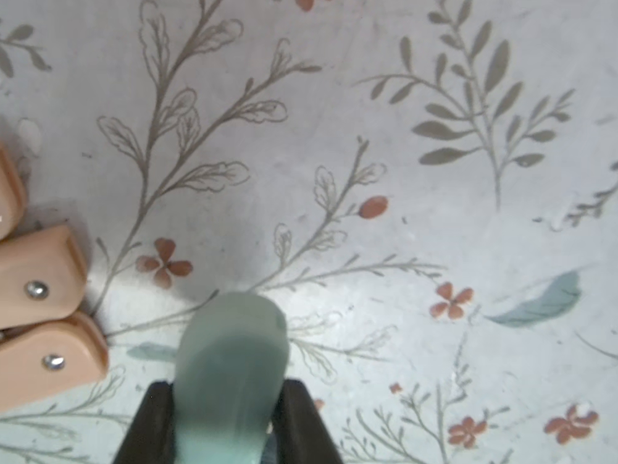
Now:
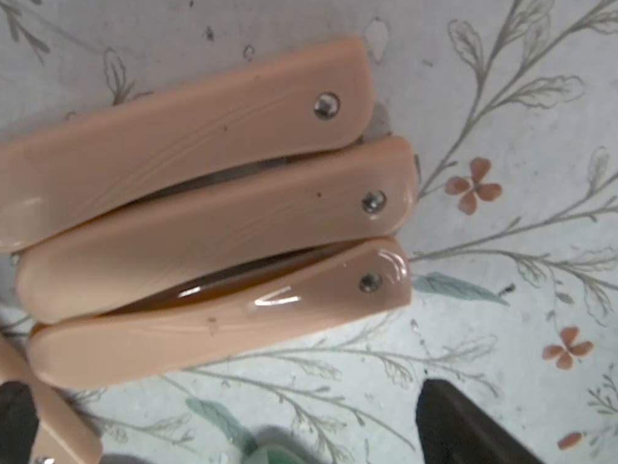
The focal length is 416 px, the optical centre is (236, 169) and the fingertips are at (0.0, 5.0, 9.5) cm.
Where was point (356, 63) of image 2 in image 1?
out of view
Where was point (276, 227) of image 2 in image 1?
out of view
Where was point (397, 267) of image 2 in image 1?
[81, 345]
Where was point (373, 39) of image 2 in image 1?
[27, 136]
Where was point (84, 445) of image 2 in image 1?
out of view
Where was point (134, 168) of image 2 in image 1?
out of view
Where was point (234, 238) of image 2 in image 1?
out of view
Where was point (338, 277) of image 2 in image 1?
[19, 358]
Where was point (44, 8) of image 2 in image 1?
out of view
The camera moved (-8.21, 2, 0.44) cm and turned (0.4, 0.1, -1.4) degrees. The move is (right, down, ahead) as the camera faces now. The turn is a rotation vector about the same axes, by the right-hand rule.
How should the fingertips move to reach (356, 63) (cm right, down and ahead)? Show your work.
Same point in image 1: out of view, so can't triangulate
Depth ≈ 9.0 cm
Right of the camera = (x - centre x) · depth / focal length = (356 - 236) · 9.0 / 416 = 2.6 cm
Down from the camera = (y - centre y) · depth / focal length = (63 - 169) · 9.0 / 416 = -2.3 cm
From the fingertips = (right, down, depth) - fingertips = (2.6, -2.3, 9.0) - (0.0, 5.0, 9.5) = (2.6, -7.3, -0.5) cm
If I closed now, would that point be between the fingertips? no
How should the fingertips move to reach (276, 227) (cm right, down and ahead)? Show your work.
Same point in image 1: out of view, so can't triangulate
Depth ≈ 10.0 cm
Right of the camera = (x - centre x) · depth / focal length = (276 - 236) · 10.0 / 416 = 1.0 cm
Down from the camera = (y - centre y) · depth / focal length = (227 - 169) · 10.0 / 416 = 1.4 cm
From the fingertips = (right, down, depth) - fingertips = (1.0, 1.4, 10.0) - (0.0, 5.0, 9.5) = (1.0, -3.6, 0.5) cm
If I closed now, would that point be between the fingertips? no
